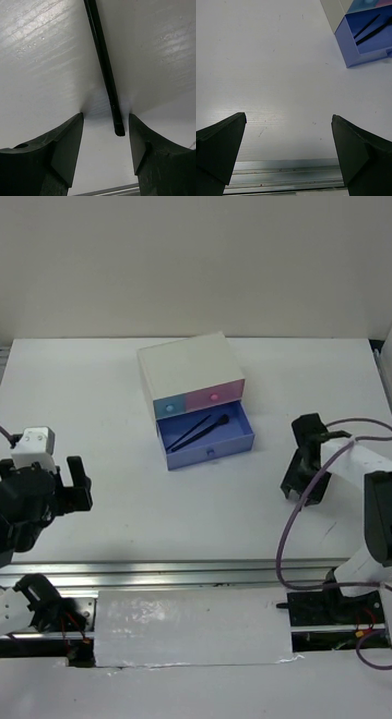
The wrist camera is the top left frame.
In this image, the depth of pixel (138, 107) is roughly 6 inches.
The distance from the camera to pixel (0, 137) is 7 inches.
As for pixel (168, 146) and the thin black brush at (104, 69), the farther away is the thin black brush at (104, 69).
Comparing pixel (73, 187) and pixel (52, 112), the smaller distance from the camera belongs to pixel (52, 112).
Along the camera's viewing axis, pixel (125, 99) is 5 inches out.
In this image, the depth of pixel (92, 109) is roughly 6 inches.
